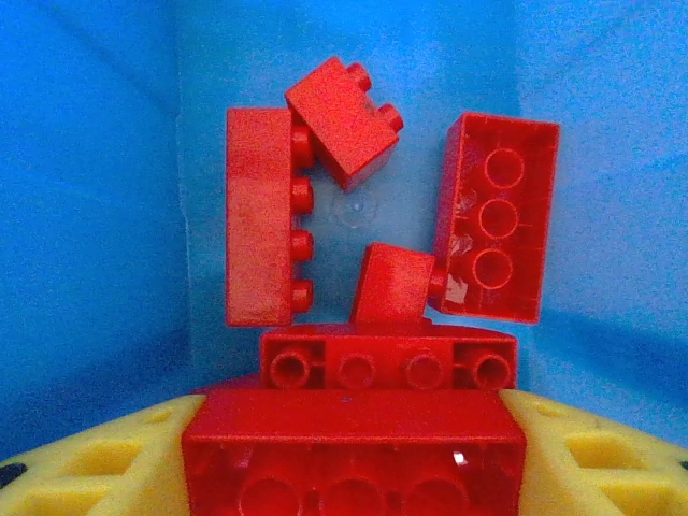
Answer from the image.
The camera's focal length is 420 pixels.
Q1. Report the depth value at the surface at x=134, y=92.
A1. Approximately 5 in

Q2. Report the depth value at the red brick at x=349, y=435.
A2. Approximately 3 in

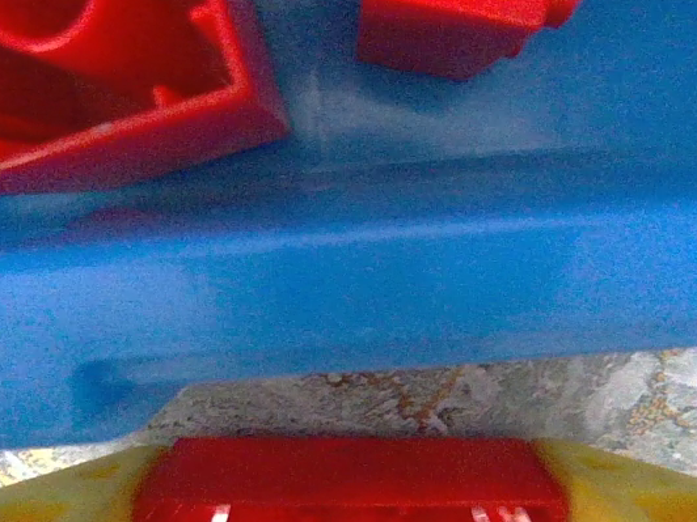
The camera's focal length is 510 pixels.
Q3. Report the depth value at the red brick at x=349, y=496.
A3. Approximately 3 in

Q4. Report the depth value at the surface at x=357, y=59.
A4. Approximately 3 in

